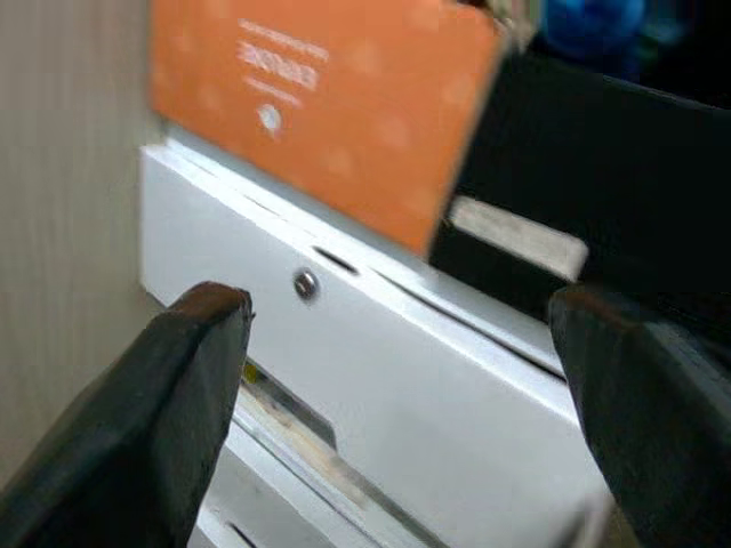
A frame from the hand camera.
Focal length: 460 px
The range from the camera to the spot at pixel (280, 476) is 451 millimetres.
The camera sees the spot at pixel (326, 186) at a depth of 294 millimetres.
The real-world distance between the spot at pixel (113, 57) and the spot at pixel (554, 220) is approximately 307 millimetres.
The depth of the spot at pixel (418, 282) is 280 millimetres.
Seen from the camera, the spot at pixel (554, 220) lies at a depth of 223 millimetres.
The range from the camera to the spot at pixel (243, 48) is 297 millimetres.
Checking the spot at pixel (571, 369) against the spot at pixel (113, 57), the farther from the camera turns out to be the spot at pixel (113, 57).
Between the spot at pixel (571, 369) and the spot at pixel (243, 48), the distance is 288 millimetres.
